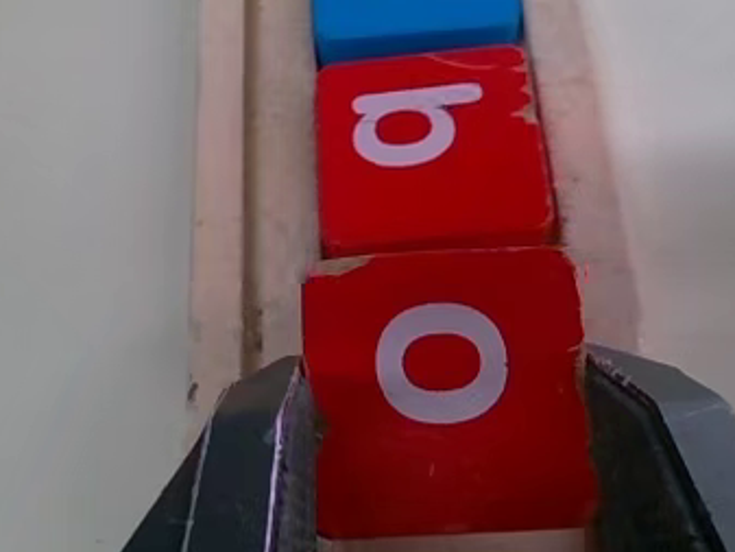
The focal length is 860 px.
How much distance separates the camera from the spot at 653,406?
[A] 4.4 inches [B] 3.1 inches [C] 2.1 inches

B

How far do you reckon the spot at 644,365 is from the spot at 653,406?
[A] 0.6 inches [B] 1.0 inches

A

the spot at 360,494 further from lens than the spot at 533,101
[A] No [B] Yes

A

In this picture, how far from the camera is the spot at 83,238?
[A] 3.0 inches [B] 5.2 inches

B

Distance of the spot at 332,114 from the lens?
[A] 0.5 inches [B] 1.0 inches [C] 4.9 inches [D] 2.3 inches

C

Which is closest to the camera between the spot at 644,365 and the spot at 162,73?
[A] the spot at 644,365 [B] the spot at 162,73

A

